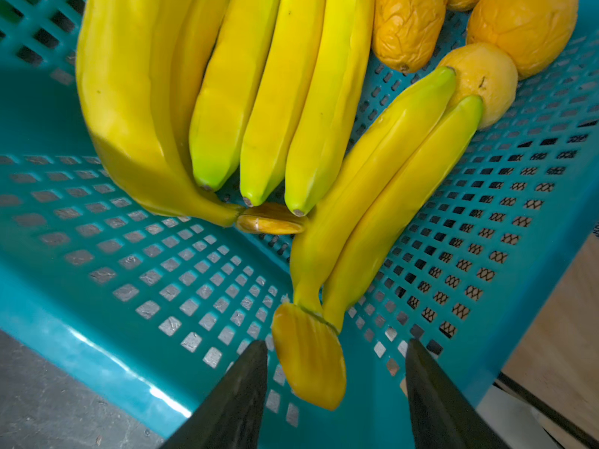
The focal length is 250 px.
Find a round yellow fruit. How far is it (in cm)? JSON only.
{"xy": [527, 27], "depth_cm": 15.8}
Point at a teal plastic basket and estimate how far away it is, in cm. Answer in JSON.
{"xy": [140, 298], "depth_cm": 10.1}
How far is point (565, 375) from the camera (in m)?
0.224
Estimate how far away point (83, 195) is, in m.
0.119
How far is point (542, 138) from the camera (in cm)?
15.1
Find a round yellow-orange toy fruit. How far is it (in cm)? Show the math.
Location: (407, 21)
Edge pixels: (372, 37), (438, 37)
Span in the image = 438 - 372 = 66 px
Real span ≈ 4.5 cm
Distance = focal length × real span / span in the image = 250 × 4.5 / 66 = 17.0 cm
